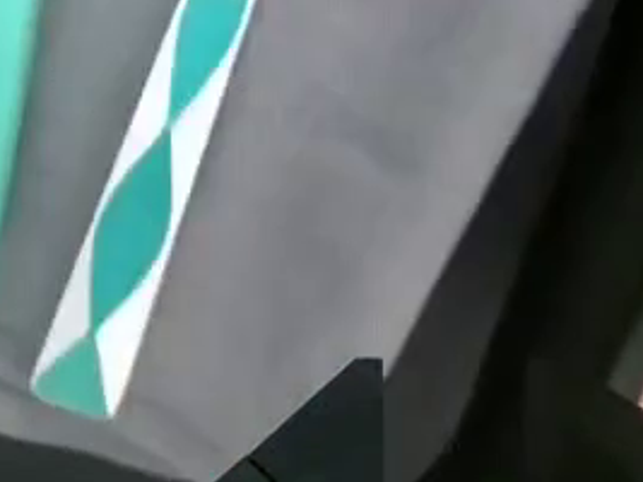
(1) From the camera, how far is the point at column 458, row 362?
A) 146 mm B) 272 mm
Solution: A)
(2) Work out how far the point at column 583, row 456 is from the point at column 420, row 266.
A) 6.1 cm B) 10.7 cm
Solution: A)
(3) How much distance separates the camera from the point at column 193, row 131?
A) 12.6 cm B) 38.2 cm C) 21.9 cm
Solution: A)
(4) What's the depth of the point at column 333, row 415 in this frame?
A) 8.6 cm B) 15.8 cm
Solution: A)
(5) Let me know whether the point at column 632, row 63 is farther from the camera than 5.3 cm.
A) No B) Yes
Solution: B)
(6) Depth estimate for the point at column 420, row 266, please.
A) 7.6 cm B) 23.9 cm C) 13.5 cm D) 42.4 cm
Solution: C)
